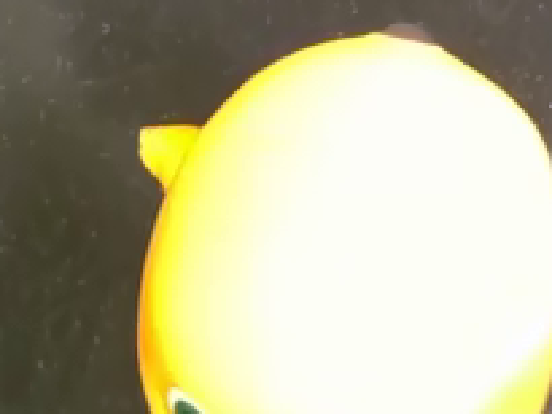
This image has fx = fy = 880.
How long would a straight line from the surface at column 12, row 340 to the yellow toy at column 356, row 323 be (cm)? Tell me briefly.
Around 16.7 centimetres, point to point.

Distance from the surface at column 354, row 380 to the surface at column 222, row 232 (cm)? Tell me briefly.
About 2.3 centimetres.

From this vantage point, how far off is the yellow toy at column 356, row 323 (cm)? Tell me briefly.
About 9.9 centimetres from the camera.

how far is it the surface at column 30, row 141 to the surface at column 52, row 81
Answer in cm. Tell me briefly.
Looks like 1.9 centimetres.

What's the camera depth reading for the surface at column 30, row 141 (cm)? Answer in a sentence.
It's roughly 25.6 centimetres from the lens.

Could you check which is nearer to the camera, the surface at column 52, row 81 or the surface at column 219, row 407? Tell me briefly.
Closer: the surface at column 219, row 407

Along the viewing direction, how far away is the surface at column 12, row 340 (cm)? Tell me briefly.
24.3 centimetres, roughly.

